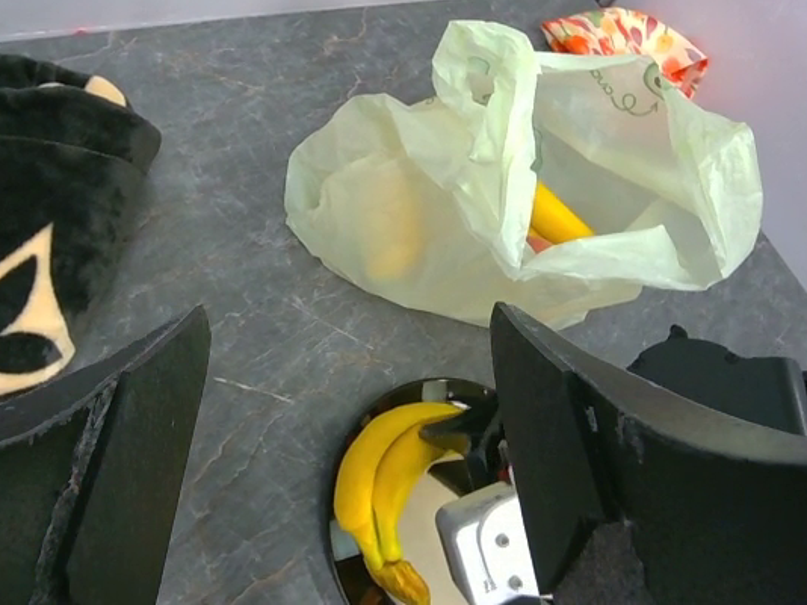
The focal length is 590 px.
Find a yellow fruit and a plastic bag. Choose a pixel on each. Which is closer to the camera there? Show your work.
Yellow fruit: pixel (555, 223), depth ≈ 59.6 cm
Plastic bag: pixel (411, 197), depth ≈ 50.5 cm
Comparison: 50.5 < 59.6
Closer: plastic bag
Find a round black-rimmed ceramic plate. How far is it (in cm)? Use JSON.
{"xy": [422, 543], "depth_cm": 45.9}
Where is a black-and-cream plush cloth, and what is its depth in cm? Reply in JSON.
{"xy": [5, 162], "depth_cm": 41.0}
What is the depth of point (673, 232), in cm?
47.1
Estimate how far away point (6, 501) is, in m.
0.063
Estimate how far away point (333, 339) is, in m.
0.527
